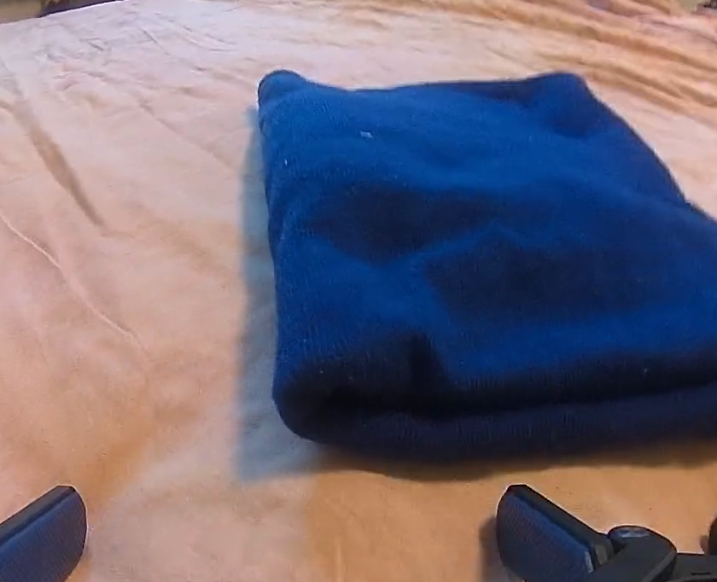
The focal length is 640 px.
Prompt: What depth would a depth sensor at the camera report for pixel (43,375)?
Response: The depth is 168 millimetres.

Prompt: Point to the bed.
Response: (3,252)

